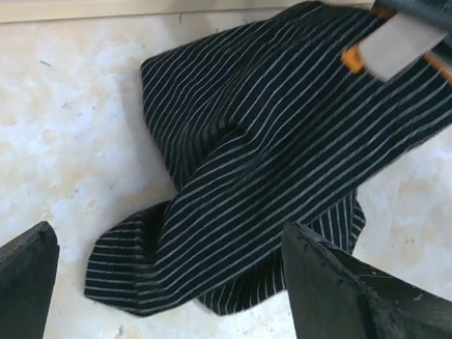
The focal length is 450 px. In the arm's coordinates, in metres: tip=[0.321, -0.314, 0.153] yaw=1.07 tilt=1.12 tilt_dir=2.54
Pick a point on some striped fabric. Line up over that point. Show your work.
Striped fabric: at (276, 125)
Spot straight below the gripper: (130, 255)
Gap right in the image ~ 0.060 m
Gap up in the image ~ 0.058 m
Image right, in the arm's axes = (cos(yaw), sin(yaw)) = (cos(1.07), sin(1.07)) = (0.480, 0.877)
Image up, in the arm's axes = (-sin(yaw), cos(yaw)) = (-0.877, 0.480)
Move = gap right * image right + gap up * image up = 0.060 * (0.480, 0.877) + 0.058 * (-0.877, 0.480) = (-0.022, 0.080) m
Target = tip + move = (0.321, -0.314) + (-0.022, 0.080) = (0.299, -0.234) m
Length of the move = sqrt((-0.022)**2 + 0.080**2) = 0.083 m
Already lined up (within 0.02 m)? 0.083 >= 0.02, so no
